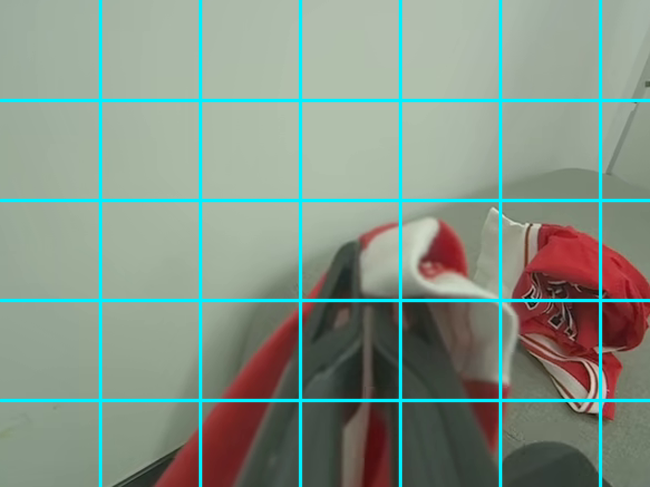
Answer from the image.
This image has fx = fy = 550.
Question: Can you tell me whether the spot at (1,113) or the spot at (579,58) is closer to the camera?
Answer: Closer: the spot at (1,113)

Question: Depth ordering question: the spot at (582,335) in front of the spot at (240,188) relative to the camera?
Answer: Yes.

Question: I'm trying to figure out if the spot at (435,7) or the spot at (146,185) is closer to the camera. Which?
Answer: The spot at (146,185) sits closer.

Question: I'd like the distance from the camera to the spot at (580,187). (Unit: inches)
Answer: I'd estimate 46.4 inches.

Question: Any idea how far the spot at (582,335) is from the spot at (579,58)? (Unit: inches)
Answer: 37.9 inches or so.

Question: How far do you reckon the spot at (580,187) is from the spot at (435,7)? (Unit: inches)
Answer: Looks like 25.4 inches.

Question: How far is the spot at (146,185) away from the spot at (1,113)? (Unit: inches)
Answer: approx 6.0 inches

